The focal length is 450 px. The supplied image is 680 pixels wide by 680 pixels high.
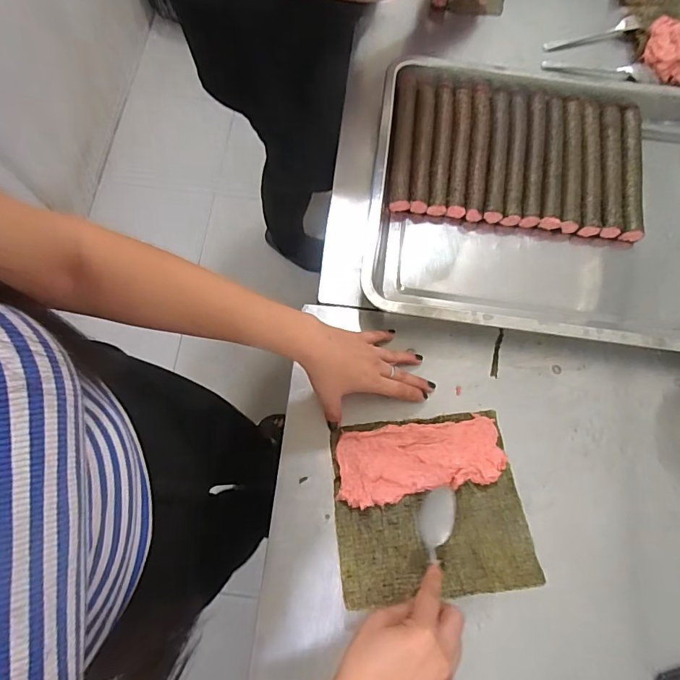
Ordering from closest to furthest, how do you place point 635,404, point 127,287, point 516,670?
point 127,287, point 516,670, point 635,404

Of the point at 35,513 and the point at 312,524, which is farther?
the point at 312,524

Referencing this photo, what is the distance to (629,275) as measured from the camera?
1.958ft

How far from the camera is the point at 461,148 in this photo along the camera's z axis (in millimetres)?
610

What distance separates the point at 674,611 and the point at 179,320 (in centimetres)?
57.3

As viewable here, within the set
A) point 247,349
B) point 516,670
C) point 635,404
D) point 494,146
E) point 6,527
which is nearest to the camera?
point 6,527

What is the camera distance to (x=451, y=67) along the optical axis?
629mm

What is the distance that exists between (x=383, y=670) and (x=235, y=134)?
5.083 feet

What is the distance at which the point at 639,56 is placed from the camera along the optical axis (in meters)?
0.675

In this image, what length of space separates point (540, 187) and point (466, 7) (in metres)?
0.348

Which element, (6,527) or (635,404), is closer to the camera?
(6,527)

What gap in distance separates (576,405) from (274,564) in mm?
389

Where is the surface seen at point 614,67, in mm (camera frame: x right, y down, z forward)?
(410, -406, 672)

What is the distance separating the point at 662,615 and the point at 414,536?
265 millimetres

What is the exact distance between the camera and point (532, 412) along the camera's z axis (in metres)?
0.526

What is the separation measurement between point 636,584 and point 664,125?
604 mm

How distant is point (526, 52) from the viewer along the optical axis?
685 millimetres

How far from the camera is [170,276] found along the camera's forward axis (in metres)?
0.369

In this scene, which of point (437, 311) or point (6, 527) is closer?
point (6, 527)

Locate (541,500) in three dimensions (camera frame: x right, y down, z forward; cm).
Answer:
(22.2, 17.7, 49.8)

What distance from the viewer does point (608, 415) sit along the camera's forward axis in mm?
529

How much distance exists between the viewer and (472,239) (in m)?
0.612

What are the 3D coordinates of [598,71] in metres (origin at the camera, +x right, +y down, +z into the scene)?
(0.381, -0.396, 0.664)
